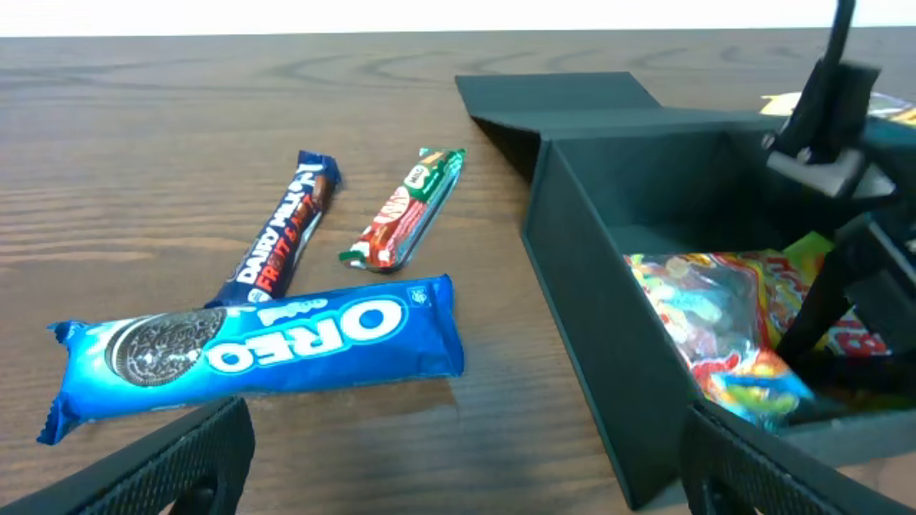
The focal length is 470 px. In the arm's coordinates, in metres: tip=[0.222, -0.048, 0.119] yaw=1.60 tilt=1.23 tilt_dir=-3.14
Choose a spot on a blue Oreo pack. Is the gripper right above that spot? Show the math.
Blue Oreo pack: at (258, 344)
Spot straight below the gripper: below the image
Error right in the image ≈ -0.084 m
Error up in the image ≈ 0.074 m
Image right, in the arm's axes = (cos(yaw), sin(yaw)) = (cos(1.60), sin(1.60)) = (-0.029, 1.000)
Image up, in the arm's axes = (-sin(yaw), cos(yaw)) = (-1.000, -0.029)
Move = error right × image right + error up × image up = -0.084 × (-0.029, 1.000) + 0.074 × (-1.000, -0.029) = (-0.072, -0.086) m
Goal = tip + move = (0.222, -0.048) + (-0.072, -0.086) = (0.150, -0.134) m
Length of the move = √((-0.072)² + (-0.086)²) = 0.112 m
Lined up (within 0.02 m)? 0.112 ≥ 0.02, so no
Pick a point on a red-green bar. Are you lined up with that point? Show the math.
Red-green bar: at (408, 211)
Spot straight below the gripper: below the image
Error right in the image ≈ -0.026 m
Error up in the image ≈ 0.188 m
Image right, in the arm's axes = (cos(yaw), sin(yaw)) = (cos(1.60), sin(1.60)) = (-0.029, 1.000)
Image up, in the arm's axes = (-sin(yaw), cos(yaw)) = (-1.000, -0.029)
Move = error right × image right + error up × image up = -0.026 × (-0.029, 1.000) + 0.188 × (-1.000, -0.029) = (-0.187, -0.031) m
Goal = tip + move = (0.222, -0.048) + (-0.187, -0.031) = (0.035, -0.079) m
Length of the move = √((-0.187)² + (-0.031)²) = 0.190 m
Lined up (within 0.02 m)? 0.190 ≥ 0.02, so no
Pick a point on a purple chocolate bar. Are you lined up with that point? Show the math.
Purple chocolate bar: at (281, 235)
Spot straight below the gripper: below the image
Error right in the image ≈ -0.098 m
Error up in the image ≈ 0.159 m
Image right, in the arm's axes = (cos(yaw), sin(yaw)) = (cos(1.60), sin(1.60)) = (-0.029, 1.000)
Image up, in the arm's axes = (-sin(yaw), cos(yaw)) = (-1.000, -0.029)
Move = error right × image right + error up × image up = -0.098 × (-0.029, 1.000) + 0.159 × (-1.000, -0.029) = (-0.156, -0.103) m
Goal = tip + move = (0.222, -0.048) + (-0.156, -0.103) = (0.066, -0.151) m
Length of the move = √((-0.156)² + (-0.103)²) = 0.187 m
Lined up (within 0.02 m)? 0.187 ≥ 0.02, so no
